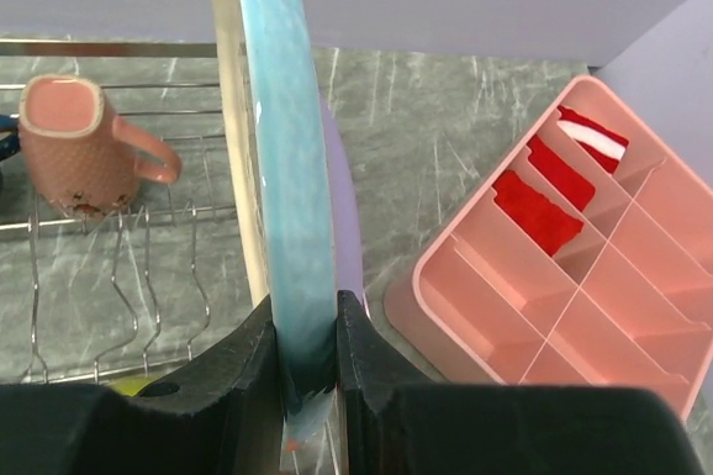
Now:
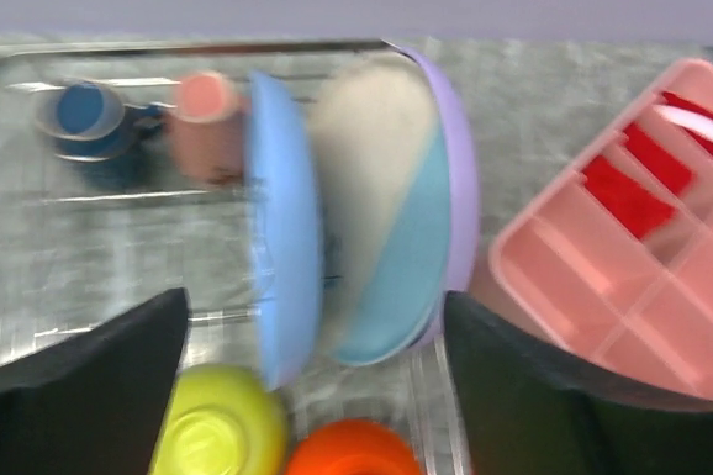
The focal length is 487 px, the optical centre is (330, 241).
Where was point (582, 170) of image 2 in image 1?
[494, 186]
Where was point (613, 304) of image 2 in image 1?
[530, 320]
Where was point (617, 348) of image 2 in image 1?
[539, 366]
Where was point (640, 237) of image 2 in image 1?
[551, 252]
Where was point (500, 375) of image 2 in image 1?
on the gripper
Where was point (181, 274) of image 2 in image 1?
[46, 323]
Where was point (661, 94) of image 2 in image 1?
[561, 109]
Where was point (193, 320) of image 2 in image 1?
[63, 381]
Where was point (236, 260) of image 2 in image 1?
[119, 300]
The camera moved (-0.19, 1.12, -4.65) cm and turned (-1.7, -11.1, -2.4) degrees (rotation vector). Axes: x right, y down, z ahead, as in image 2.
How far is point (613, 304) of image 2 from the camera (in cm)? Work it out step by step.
In image 1: (530, 320)
Lens distortion: small
With the camera's turn undone = (530, 320) rotated by (1.7, 11.1, 2.4) degrees = (646, 324)
Shift in x = 646 - 613 = 33 px
Pixels from centre = 646 - 330 = 316 px
Depth = (focal length * move right - pixels from centre * move ahead) / shift = (487 * (-0.19) - 316 * (-4.65)) / 33 = (-92.53 - (-1469.4)) / 33 = 1376.87 / 33 = 41.7 cm
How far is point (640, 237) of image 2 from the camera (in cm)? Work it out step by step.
In image 1: (551, 252)
Lens distortion: small
With the camera's turn undone = (551, 252) rotated by (1.7, 11.1, 2.4) degrees = (677, 250)
Shift in x = 677 - 640 = 37 px
Pixels from centre = 677 - 330 = 347 px
Depth = (focal length * move right - pixels from centre * move ahead) / shift = (487 * (-0.19) - 347 * (-4.65)) / 37 = (-92.53 - (-1613.55)) / 37 = 1521.02 / 37 = 41.1 cm
